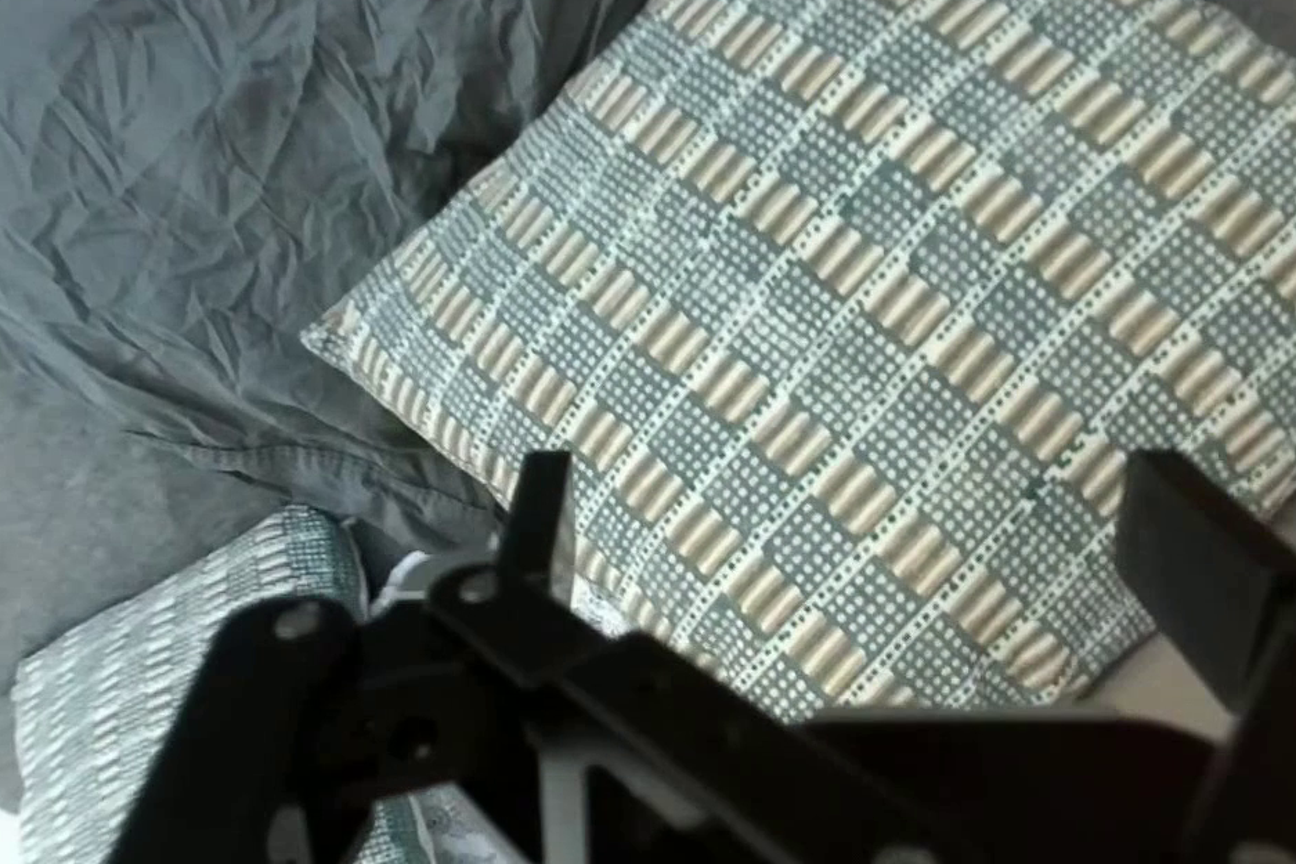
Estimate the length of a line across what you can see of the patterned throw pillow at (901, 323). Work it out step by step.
Physical size ≈ 40.6 cm
Edges: (620, 606), (1217, 8)
Size in pixels = √((1217 − 620)² + (606 − 8)²) = 845 px
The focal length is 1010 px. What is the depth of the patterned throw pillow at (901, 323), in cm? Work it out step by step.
Depth = focal length × physical size ÷ size in pixels = 1010 × 40.6 ÷ 845 = 48.5 cm
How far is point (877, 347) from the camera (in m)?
0.47
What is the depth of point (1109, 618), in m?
0.47
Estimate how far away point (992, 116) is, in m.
0.47
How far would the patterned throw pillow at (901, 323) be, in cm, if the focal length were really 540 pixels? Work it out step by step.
Depth = focal length × physical size ÷ size in pixels = 540 × 40.6 ÷ 845 = 25.9 cm
